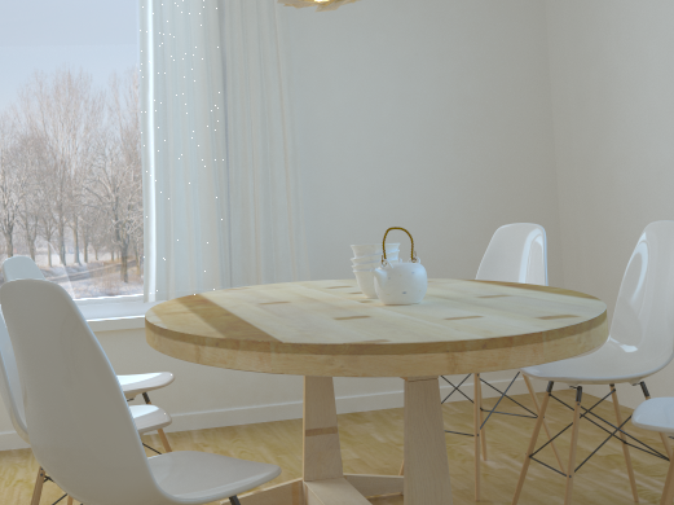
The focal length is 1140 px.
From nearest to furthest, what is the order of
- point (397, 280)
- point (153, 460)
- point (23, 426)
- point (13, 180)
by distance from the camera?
point (153, 460) < point (23, 426) < point (397, 280) < point (13, 180)

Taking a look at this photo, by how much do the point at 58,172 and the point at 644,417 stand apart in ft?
11.6

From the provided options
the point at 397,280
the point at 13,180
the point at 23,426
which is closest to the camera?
the point at 23,426

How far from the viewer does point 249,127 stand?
553cm

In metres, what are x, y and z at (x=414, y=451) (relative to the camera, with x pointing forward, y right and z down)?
(2.76, 0.18, 0.46)

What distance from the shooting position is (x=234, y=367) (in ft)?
8.48

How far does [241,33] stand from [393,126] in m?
0.90

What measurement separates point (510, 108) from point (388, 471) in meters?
2.25

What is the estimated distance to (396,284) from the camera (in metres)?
3.12

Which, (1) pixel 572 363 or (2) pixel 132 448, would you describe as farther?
(1) pixel 572 363

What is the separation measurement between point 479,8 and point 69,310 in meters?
4.14

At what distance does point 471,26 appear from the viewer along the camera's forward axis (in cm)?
584

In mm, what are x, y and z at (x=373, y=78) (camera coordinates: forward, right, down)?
(5739, 182, -877)

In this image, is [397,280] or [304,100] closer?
[397,280]

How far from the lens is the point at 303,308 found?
3.23 metres

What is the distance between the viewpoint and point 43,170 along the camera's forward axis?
5495 millimetres

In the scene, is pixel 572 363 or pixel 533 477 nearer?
pixel 572 363

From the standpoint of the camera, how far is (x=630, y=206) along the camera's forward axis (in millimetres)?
5188

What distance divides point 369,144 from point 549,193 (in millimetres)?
1002

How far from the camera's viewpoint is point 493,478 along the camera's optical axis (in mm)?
4235

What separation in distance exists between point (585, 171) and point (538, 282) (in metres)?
1.56

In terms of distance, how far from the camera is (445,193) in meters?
5.84

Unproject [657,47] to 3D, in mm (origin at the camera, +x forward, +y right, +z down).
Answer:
(4807, 1384, -877)
